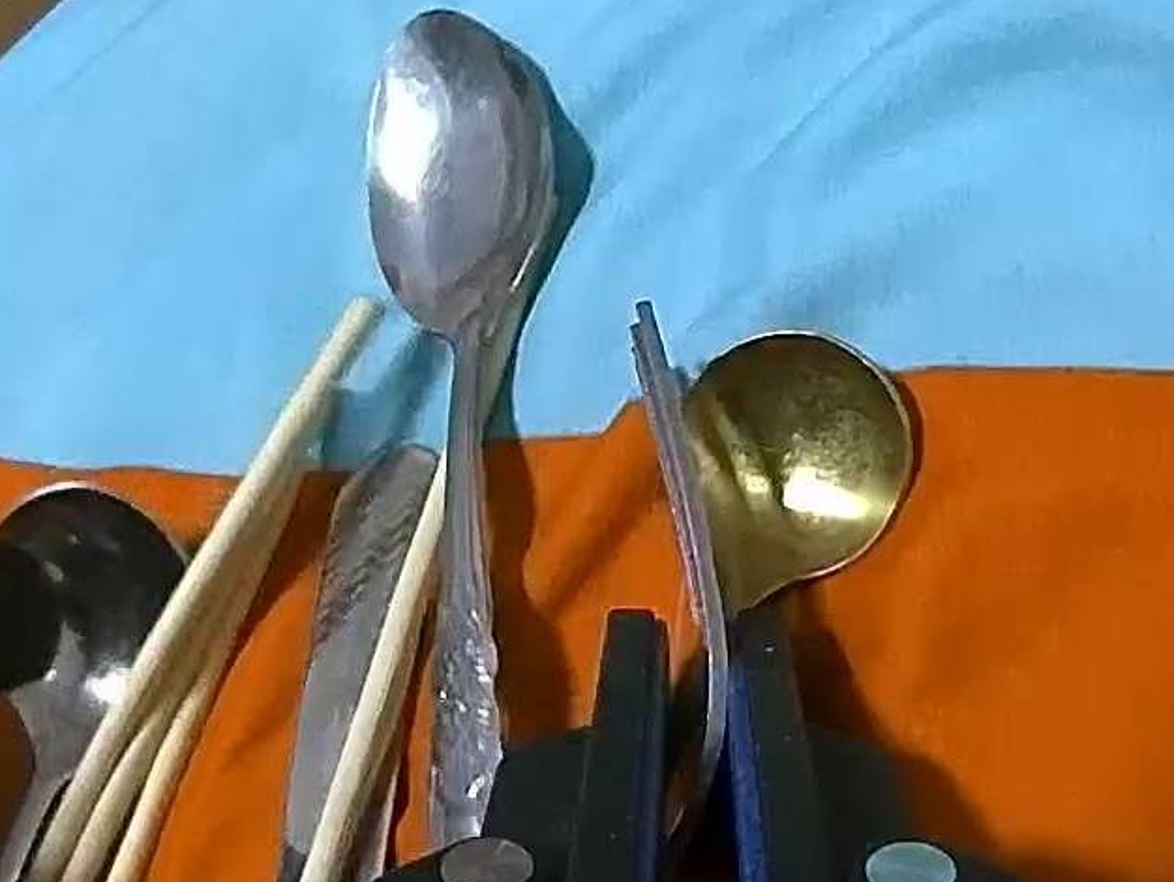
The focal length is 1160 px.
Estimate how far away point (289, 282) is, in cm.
19.6
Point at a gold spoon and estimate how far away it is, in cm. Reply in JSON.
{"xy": [796, 423], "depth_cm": 13.3}
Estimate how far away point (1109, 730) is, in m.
0.105
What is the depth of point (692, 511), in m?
0.128
